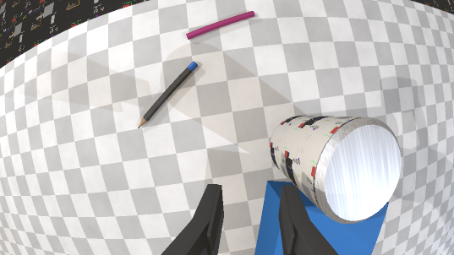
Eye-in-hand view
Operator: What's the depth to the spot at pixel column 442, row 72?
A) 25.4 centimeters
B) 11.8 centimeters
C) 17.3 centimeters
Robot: A) 25.4 centimeters
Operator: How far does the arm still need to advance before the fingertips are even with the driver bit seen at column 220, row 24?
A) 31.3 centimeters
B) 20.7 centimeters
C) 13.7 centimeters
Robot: C) 13.7 centimeters
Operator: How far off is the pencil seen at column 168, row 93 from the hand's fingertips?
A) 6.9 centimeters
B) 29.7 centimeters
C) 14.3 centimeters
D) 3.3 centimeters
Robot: C) 14.3 centimeters
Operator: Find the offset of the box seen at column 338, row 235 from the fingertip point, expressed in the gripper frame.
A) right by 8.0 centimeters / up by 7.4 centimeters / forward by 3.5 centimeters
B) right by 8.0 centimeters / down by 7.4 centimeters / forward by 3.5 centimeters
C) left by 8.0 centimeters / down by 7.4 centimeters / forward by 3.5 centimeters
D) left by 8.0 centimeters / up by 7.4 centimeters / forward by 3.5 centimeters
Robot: B) right by 8.0 centimeters / down by 7.4 centimeters / forward by 3.5 centimeters
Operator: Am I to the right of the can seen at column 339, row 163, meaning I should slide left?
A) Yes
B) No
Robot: B) No
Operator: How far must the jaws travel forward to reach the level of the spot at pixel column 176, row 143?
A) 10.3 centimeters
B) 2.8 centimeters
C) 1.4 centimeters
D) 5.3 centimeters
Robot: A) 10.3 centimeters
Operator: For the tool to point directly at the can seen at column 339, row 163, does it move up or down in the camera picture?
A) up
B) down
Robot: A) up
